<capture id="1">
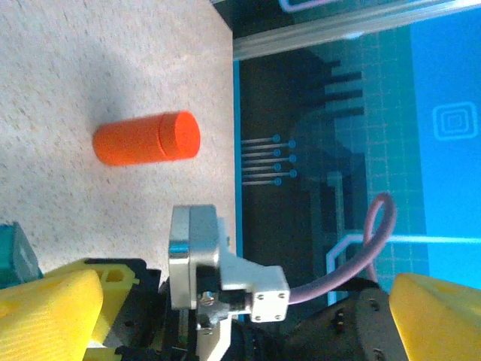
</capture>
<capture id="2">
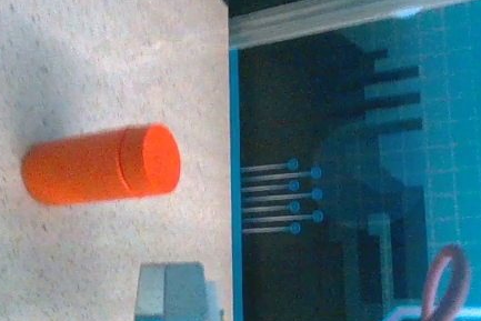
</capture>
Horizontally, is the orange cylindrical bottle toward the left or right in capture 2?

left

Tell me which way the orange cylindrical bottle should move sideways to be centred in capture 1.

right

